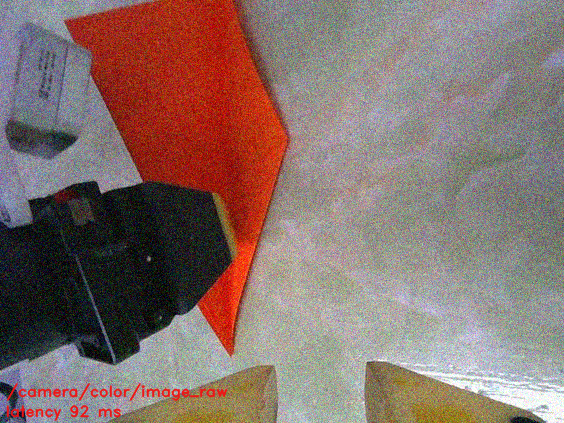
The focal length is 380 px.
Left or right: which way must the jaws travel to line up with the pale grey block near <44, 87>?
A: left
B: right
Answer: A
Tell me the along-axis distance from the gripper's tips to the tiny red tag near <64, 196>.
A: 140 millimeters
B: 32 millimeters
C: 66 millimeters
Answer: C
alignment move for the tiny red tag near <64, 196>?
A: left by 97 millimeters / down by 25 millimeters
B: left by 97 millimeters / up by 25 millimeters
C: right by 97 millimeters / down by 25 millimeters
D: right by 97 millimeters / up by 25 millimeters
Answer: B
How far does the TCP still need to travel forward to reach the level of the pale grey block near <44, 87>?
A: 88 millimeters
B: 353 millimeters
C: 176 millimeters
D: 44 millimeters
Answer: A
